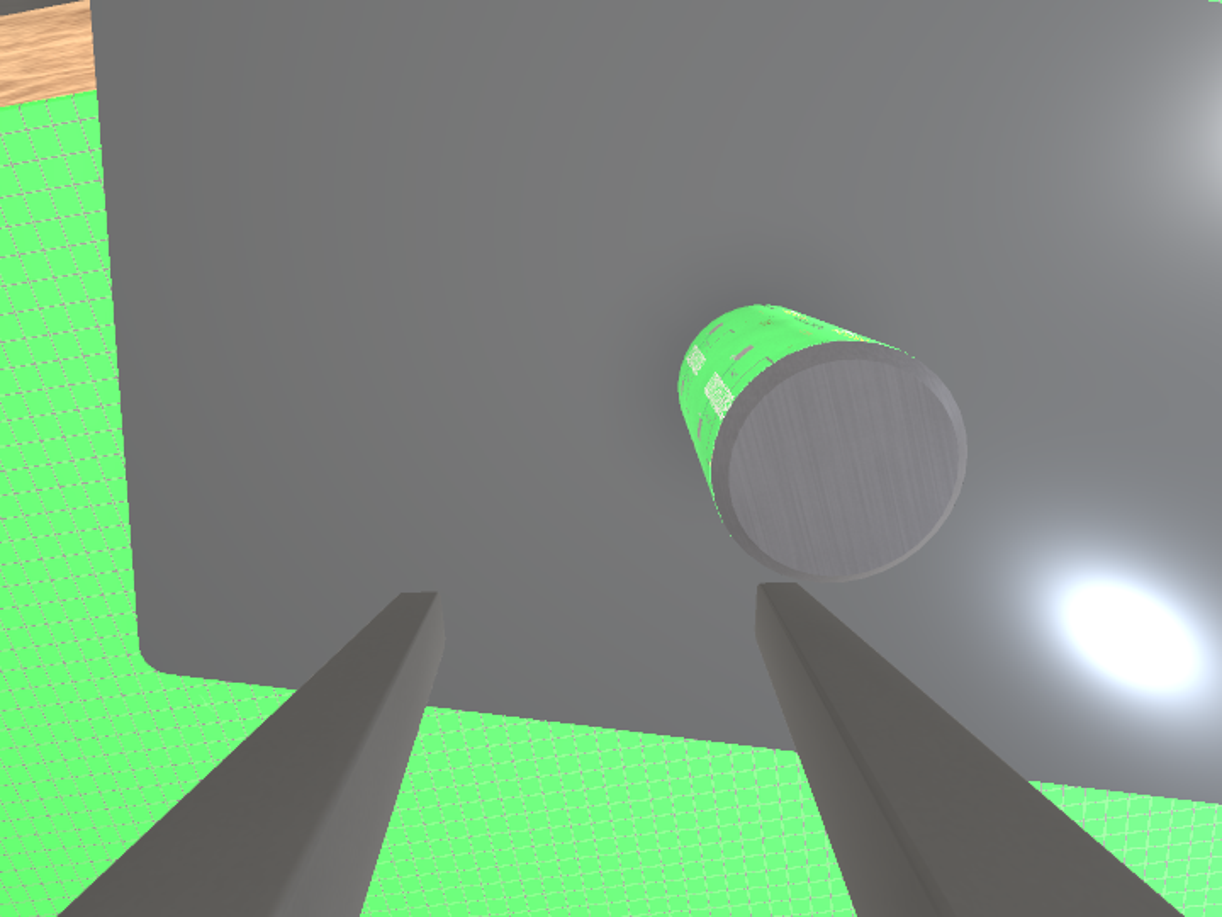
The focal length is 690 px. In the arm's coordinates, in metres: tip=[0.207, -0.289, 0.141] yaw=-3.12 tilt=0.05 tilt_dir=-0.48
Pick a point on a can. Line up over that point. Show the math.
Can: at (820, 442)
Where the gripper would land: (614, 398)
Gap right in the picture ≈ 0.053 m
Gap up in the picture ≈ 0.014 m (measured in the arm's xy plane; from this camera angle, the point appears below the landing spot)
Picture right, in the arm's axes = (cos(yaw), sin(yaw)) = (cos(-3.12), sin(-3.12)) = (-1.000, -0.022)
Picture up, in the arm's axes = (-sin(yaw), cos(yaw)) = (0.022, -1.000)
Move = gap right × picture right + gap up × picture up = 0.053 × (-1.000, -0.022) + 0.014 × (0.022, -1.000) = (-0.053, -0.015) m
Goal = tip + move = (0.207, -0.289) + (-0.053, -0.015) = (0.154, -0.304) m
Length of the move = √((-0.053)² + (-0.015)²) = 0.055 m
Lined up before moving (within 0.02 m)? 0.055 ≥ 0.02, so no
